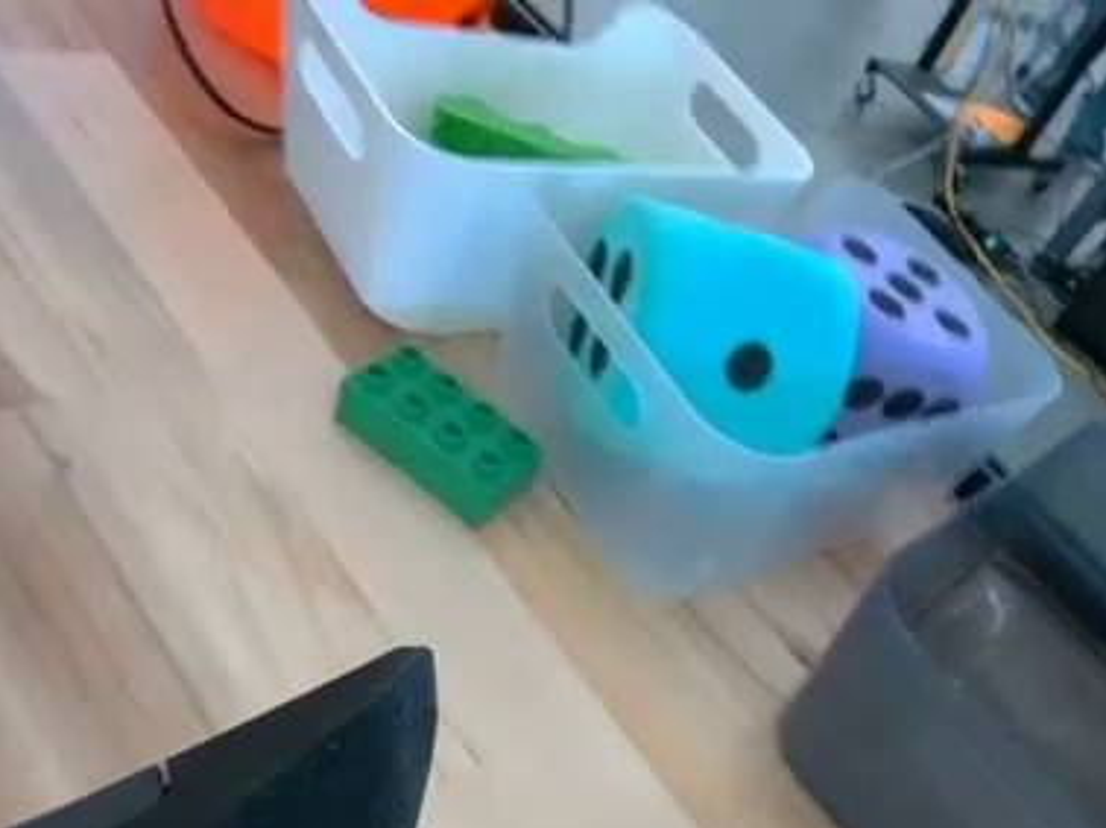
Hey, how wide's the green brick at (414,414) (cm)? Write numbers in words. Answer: Three centimetres
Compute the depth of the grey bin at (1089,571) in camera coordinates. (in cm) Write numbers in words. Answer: Forty-one centimetres
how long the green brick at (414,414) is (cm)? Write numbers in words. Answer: Seven centimetres
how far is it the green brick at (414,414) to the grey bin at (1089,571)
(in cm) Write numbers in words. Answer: Twenty-eight centimetres
